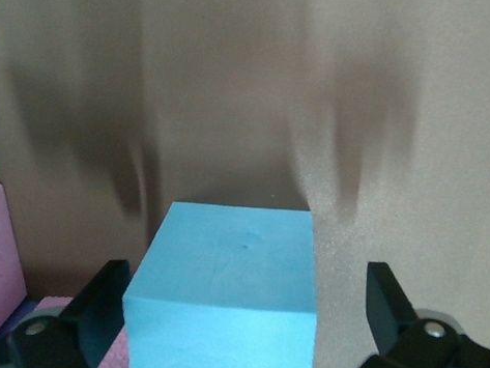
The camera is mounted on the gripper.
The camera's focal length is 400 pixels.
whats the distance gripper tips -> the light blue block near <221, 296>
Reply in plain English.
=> The distance from the fingertips to the light blue block near <221, 296> is 4.6 centimeters.
